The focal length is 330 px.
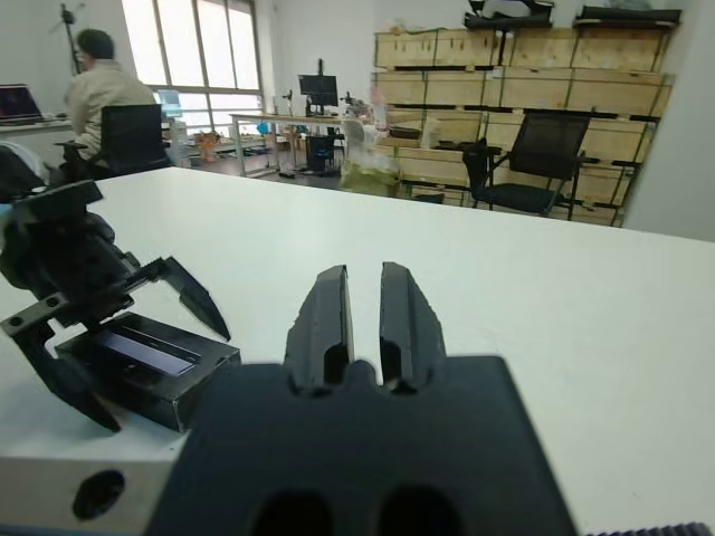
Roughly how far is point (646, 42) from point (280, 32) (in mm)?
4320

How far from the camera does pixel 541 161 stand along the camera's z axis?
83.72 inches

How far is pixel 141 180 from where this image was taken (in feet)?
2.69

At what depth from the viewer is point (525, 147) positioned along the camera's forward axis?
2209 mm

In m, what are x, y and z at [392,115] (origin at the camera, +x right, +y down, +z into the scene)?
(0.213, -1.563, 3.025)

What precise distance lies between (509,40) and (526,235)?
270.8 centimetres

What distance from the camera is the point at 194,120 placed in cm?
466.5

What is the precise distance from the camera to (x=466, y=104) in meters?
2.70

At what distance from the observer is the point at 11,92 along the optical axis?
2214mm

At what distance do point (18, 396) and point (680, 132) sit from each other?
2.76 meters

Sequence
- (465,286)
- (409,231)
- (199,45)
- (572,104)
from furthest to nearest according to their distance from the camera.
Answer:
1. (199,45)
2. (572,104)
3. (409,231)
4. (465,286)

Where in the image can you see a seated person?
(99, 78)

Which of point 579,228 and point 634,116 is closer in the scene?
point 579,228

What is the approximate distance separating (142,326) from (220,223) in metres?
0.32

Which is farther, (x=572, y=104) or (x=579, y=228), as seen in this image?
(x=572, y=104)

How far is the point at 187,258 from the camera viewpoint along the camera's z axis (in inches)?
16.06

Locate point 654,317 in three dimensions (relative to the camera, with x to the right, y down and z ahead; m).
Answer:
(0.277, 0.030, 0.319)

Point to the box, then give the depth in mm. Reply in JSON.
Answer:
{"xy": [169, 398], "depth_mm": 190}

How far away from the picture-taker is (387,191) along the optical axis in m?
2.54
